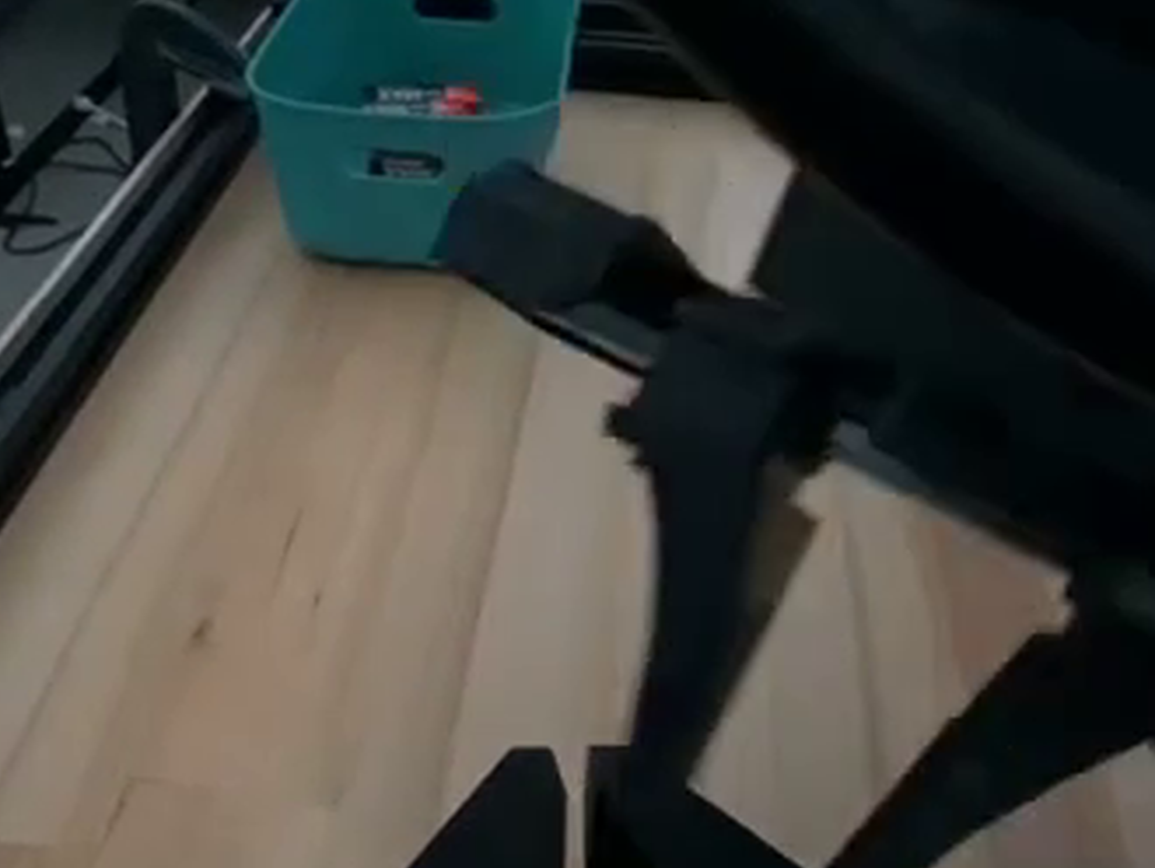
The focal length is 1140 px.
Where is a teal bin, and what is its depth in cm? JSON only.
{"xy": [390, 19], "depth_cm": 47.1}
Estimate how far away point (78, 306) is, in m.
0.345
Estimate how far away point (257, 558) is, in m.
0.296
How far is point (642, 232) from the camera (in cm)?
17.4
